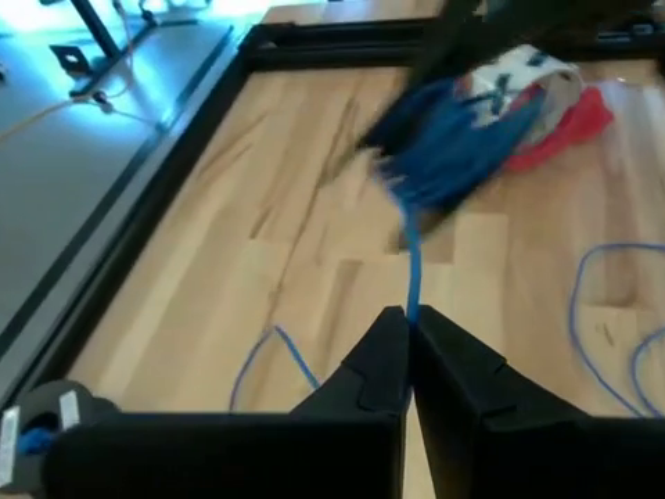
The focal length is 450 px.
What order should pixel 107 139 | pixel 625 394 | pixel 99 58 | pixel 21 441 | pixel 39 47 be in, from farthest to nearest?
pixel 39 47 > pixel 99 58 > pixel 107 139 > pixel 21 441 > pixel 625 394

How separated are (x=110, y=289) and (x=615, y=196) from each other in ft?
1.366

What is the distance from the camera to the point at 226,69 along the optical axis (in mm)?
546

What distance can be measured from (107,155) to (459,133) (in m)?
2.188

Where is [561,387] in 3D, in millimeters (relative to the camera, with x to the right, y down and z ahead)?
(139, 83, 261)

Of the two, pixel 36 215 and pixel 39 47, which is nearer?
pixel 36 215

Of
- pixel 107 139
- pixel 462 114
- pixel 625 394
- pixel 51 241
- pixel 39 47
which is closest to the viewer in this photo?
pixel 462 114

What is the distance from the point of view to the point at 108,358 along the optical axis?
345mm

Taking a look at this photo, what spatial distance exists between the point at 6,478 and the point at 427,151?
301mm

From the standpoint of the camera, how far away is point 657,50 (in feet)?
1.390

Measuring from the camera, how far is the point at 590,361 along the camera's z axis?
0.266 meters

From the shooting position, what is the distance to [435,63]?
14.5 centimetres

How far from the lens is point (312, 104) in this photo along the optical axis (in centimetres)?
49.9

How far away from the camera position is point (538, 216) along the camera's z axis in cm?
34.2

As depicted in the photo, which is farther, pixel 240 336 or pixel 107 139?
pixel 107 139

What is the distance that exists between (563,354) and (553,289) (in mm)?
49

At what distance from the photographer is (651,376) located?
0.829ft

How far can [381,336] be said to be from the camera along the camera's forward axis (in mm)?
85

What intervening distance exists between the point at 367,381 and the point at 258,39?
59.6 cm

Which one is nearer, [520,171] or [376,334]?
[376,334]

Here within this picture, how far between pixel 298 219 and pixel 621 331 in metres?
0.258

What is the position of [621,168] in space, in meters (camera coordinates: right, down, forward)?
(0.239, -0.067, 0.355)

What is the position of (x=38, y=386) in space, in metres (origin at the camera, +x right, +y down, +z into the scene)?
(-0.206, 0.096, 0.323)
